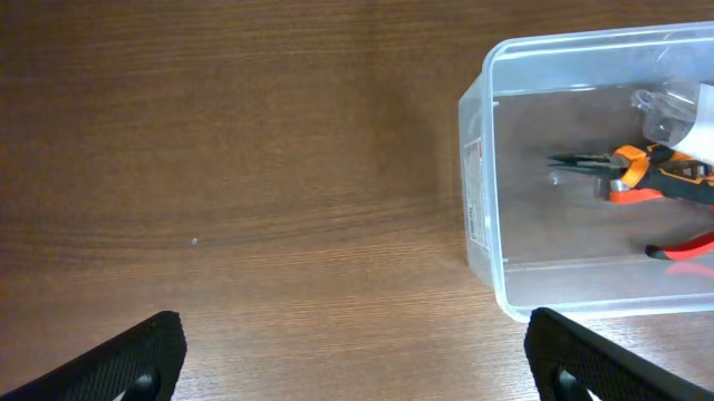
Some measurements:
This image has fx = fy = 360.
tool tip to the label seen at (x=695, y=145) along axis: 20.4 cm.
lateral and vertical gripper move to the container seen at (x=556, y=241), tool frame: Right 18.2 cm / down 10.7 cm.
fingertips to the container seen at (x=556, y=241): 29.9 cm.
